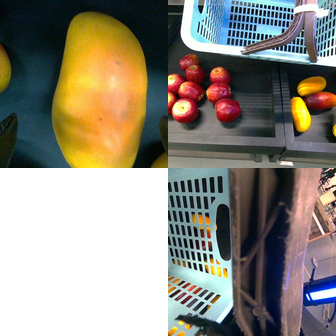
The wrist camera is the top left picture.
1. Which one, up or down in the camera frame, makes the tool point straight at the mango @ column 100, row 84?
Up.
